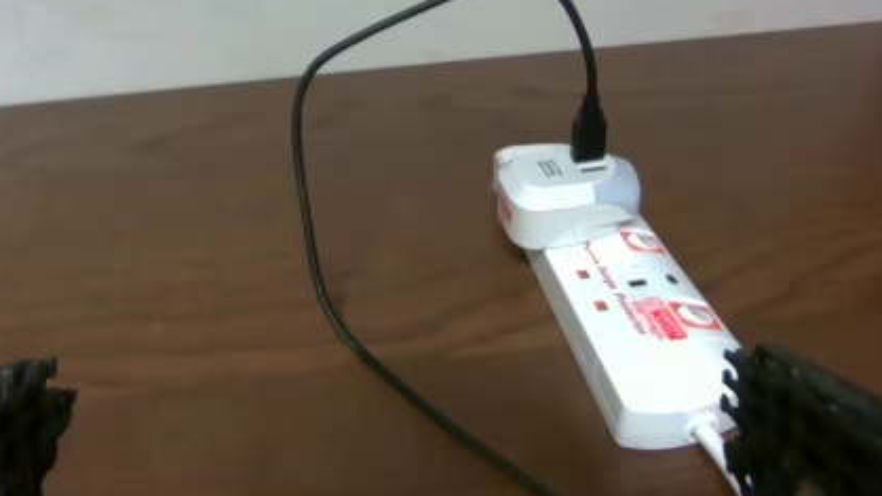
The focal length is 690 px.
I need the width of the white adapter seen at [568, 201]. 5.0 cm
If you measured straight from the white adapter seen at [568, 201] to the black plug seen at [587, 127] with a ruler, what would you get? 4.0 cm
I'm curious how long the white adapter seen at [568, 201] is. 7.2 cm
